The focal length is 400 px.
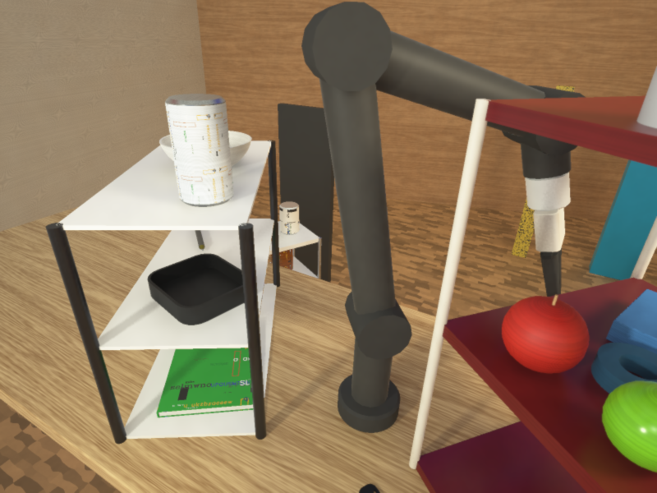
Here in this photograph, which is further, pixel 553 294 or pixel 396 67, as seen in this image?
pixel 553 294

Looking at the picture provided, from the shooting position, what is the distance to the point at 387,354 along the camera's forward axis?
546 mm

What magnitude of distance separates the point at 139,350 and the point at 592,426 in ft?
2.324

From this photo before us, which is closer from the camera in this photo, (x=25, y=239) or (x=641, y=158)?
(x=641, y=158)

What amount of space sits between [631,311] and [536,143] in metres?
0.215

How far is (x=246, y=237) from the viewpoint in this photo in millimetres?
442

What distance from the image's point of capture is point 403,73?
0.403 metres

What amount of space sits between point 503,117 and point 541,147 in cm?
20.5

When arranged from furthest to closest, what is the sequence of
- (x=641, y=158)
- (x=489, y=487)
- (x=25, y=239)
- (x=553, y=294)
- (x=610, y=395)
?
(x=25, y=239) → (x=553, y=294) → (x=489, y=487) → (x=610, y=395) → (x=641, y=158)

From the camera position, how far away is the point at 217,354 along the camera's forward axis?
0.723 m

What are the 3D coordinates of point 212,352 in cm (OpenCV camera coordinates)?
(-20.9, 19.0, 72.8)

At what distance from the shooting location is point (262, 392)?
1.818ft

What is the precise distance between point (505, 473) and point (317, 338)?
38.2 cm

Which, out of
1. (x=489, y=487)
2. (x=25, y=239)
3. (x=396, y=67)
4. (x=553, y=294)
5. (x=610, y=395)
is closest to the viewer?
(x=610, y=395)

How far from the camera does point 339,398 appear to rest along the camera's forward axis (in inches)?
24.59

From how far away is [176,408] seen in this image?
617mm

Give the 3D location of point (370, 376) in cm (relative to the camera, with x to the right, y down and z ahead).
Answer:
(6.1, 18.6, 57.9)

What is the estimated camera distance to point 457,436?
1.988 ft

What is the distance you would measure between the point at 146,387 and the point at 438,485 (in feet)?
1.549

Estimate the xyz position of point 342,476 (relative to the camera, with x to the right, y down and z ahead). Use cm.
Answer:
(1.9, 31.0, 54.7)

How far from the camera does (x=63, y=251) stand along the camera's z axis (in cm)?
43.9

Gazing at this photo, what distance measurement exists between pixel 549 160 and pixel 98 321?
2.789 ft

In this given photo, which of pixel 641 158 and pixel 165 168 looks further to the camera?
pixel 165 168
